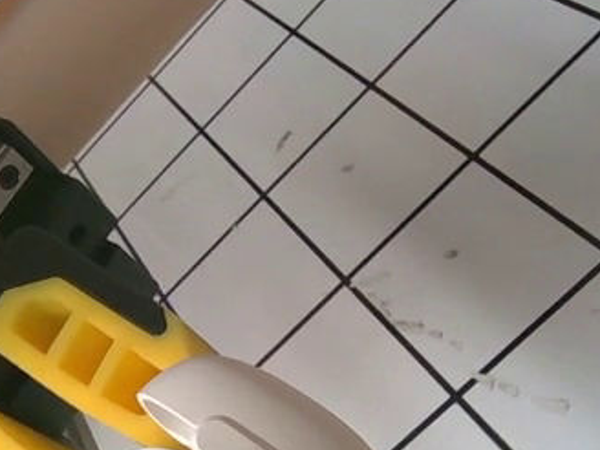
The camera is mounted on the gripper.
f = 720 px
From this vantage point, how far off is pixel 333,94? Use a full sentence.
Pixel 333,94 has a depth from the camera of 0.514m.
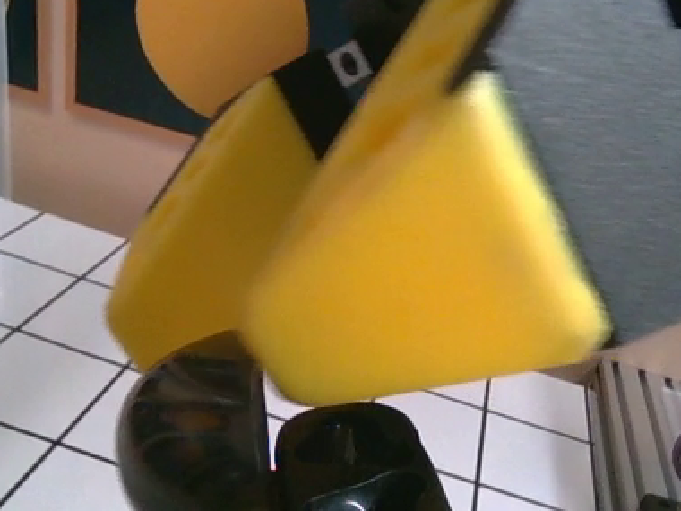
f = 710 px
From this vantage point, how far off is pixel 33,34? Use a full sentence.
Pixel 33,34 has a depth from the camera of 0.764m.
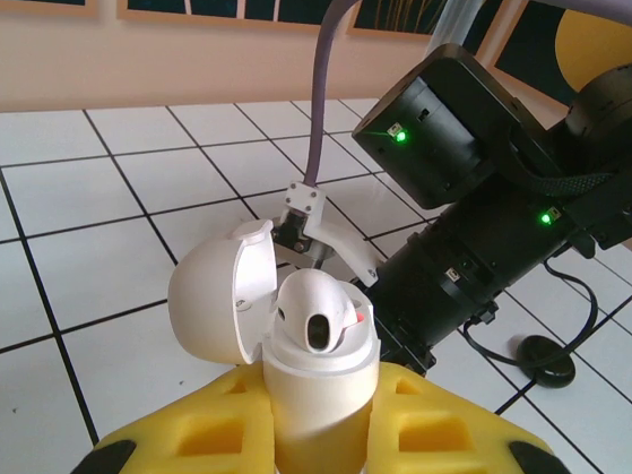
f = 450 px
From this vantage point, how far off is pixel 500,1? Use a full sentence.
Pixel 500,1 has a depth from the camera of 0.758m.
